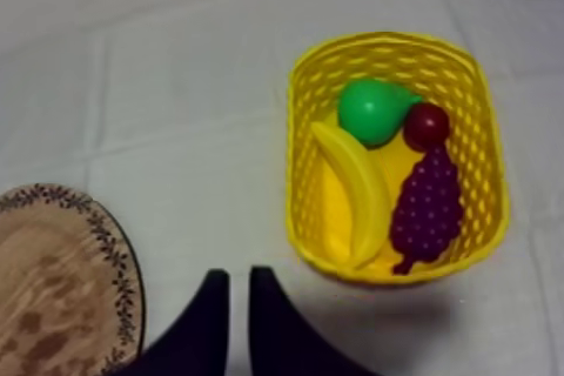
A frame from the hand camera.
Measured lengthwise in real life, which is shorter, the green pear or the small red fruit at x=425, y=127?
small red fruit
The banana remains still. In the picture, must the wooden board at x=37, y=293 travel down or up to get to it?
up
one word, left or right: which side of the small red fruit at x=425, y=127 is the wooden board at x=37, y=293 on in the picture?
left
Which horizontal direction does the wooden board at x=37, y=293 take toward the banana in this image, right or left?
right
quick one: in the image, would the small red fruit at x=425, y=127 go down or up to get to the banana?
down
